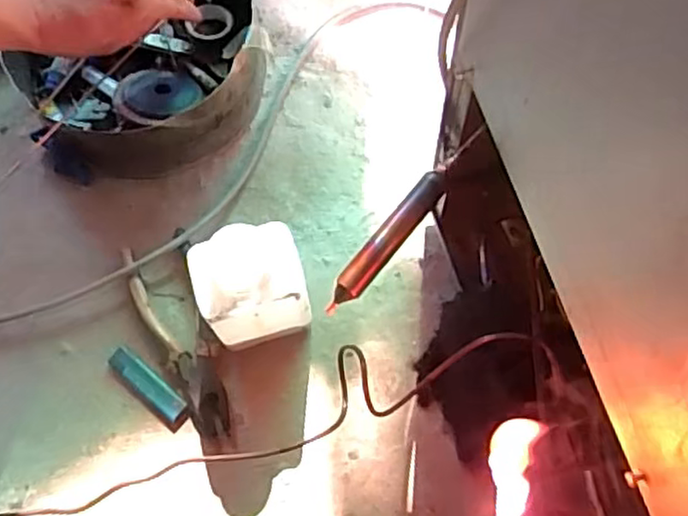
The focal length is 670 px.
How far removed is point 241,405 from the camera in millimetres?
582

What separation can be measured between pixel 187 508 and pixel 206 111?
0.343 metres

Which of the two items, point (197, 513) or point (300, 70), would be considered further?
point (300, 70)

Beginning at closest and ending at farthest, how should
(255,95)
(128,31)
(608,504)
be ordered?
(608,504)
(128,31)
(255,95)

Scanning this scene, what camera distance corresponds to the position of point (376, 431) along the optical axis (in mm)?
572

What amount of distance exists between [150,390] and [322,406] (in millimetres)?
149

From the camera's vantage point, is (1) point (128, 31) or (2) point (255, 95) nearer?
(1) point (128, 31)

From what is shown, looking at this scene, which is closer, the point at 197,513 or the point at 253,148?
the point at 197,513

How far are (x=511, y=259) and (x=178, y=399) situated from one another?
1.031 feet

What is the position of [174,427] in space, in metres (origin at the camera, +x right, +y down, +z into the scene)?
(-0.144, 0.144, 0.566)

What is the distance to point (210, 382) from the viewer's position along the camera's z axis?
0.578 meters

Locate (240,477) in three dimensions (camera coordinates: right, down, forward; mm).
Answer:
(-87, 183, 557)

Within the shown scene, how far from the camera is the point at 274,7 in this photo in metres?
0.735

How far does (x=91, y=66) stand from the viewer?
65.5 centimetres

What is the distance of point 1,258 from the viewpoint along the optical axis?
2.094 feet

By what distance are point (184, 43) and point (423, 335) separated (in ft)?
1.209

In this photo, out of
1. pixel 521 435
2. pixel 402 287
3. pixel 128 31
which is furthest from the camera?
pixel 402 287

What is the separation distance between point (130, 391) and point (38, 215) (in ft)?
0.682

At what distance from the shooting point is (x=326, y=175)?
660mm

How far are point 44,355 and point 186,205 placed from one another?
0.187 metres

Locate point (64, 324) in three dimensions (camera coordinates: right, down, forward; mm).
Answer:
(-255, 61, 606)

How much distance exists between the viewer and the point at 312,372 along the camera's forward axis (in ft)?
1.935

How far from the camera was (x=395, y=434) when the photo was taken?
1.875ft
